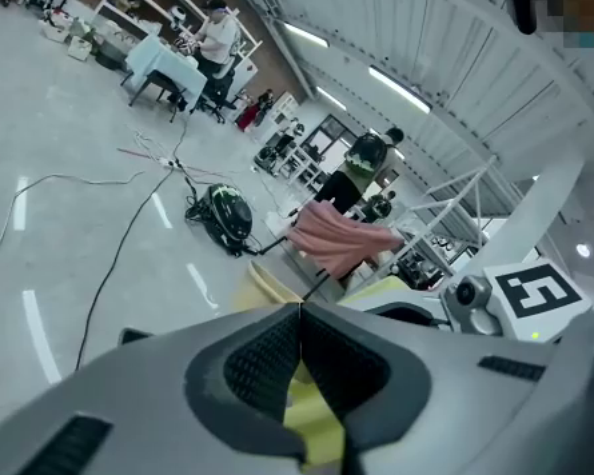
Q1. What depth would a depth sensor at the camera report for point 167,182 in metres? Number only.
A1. 1.22

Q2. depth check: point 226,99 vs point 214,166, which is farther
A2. point 226,99

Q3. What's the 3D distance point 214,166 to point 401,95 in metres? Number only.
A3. 3.58

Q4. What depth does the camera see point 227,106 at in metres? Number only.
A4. 3.56

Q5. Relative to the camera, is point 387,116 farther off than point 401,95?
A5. Yes

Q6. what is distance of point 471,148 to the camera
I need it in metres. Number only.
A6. 2.29

